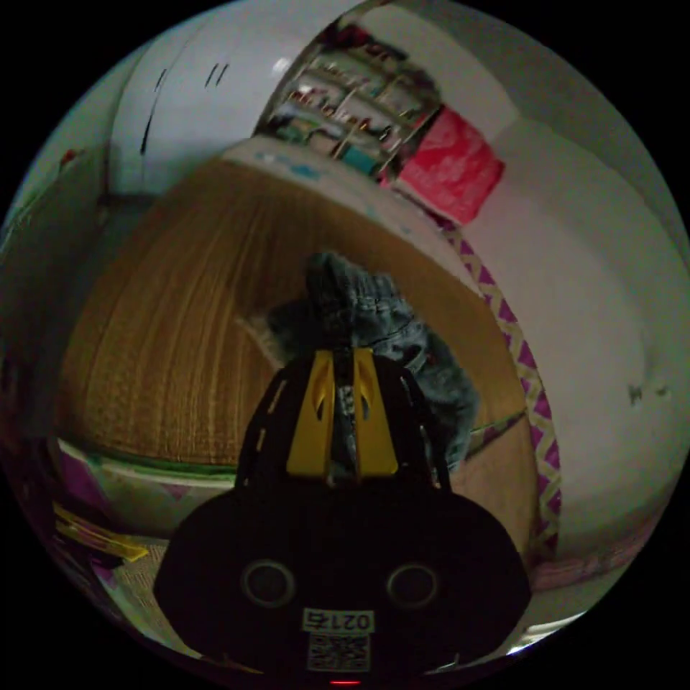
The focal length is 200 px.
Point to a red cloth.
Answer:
(449,169)

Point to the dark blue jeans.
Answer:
(374, 323)

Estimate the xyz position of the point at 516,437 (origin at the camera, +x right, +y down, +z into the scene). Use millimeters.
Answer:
(1143, 586, 1024)

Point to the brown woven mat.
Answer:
(180, 323)

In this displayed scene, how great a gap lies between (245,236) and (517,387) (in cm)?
211.6

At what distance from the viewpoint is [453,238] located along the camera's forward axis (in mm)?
2244

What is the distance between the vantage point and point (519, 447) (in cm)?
101.2

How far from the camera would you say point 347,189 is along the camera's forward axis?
1.23m

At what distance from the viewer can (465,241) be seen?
6.942 ft

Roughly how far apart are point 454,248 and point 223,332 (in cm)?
279.0

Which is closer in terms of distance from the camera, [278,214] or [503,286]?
[278,214]

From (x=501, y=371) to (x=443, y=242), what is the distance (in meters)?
1.63

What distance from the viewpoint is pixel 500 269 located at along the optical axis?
1.77 meters

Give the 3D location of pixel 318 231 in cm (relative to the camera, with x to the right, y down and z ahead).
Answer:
(-11.6, -47.5, 73.2)

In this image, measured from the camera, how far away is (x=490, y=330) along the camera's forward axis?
4.849 feet

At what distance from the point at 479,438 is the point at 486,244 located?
2258mm

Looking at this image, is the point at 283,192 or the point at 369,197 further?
the point at 369,197

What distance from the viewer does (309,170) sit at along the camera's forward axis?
108.8cm

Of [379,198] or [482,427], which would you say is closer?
[482,427]

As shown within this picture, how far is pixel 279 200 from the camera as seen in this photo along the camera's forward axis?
0.70m
